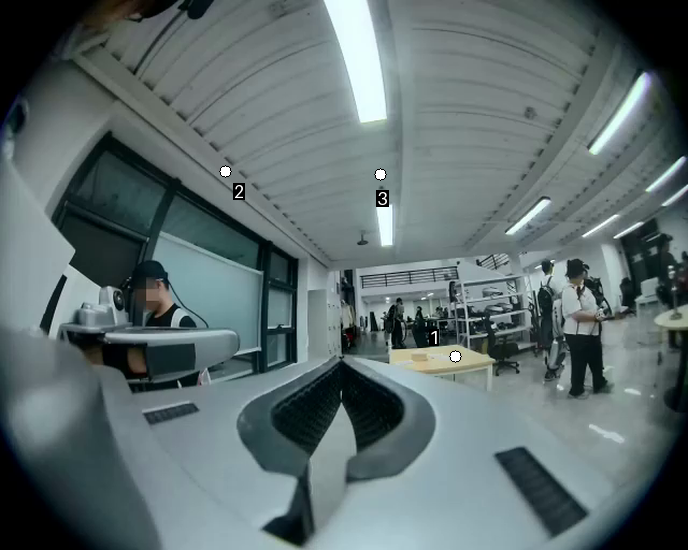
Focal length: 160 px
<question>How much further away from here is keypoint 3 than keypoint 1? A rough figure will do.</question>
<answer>The front-to-back separation from keypoint 1 back to keypoint 3 is 0.2 meters.</answer>
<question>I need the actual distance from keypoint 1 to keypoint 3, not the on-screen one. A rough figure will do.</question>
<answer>Taking depth into account, keypoint 1 and keypoint 3 are 2.2 meters apart.</answer>
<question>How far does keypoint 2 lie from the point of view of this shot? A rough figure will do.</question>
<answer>Keypoint 2 is at a depth of 1.3 meters.</answer>
